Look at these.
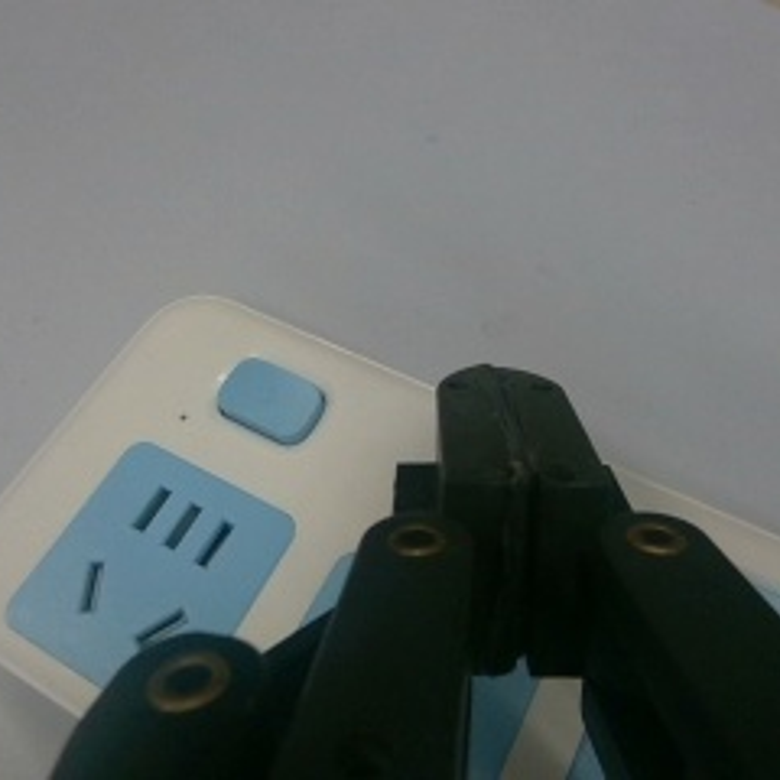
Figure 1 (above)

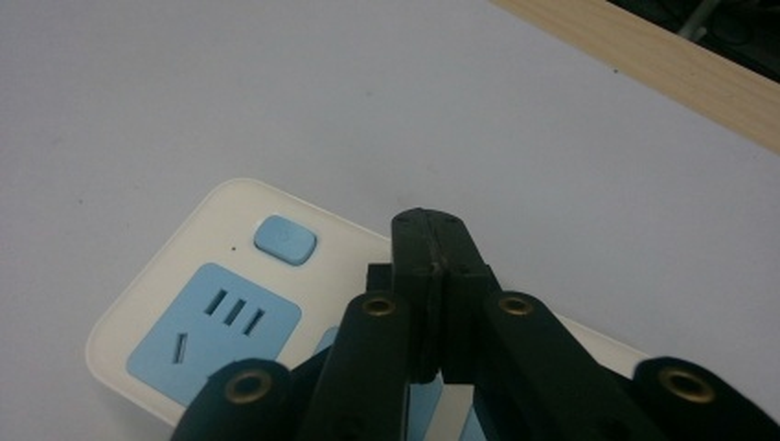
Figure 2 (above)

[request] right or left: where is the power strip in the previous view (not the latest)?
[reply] Left
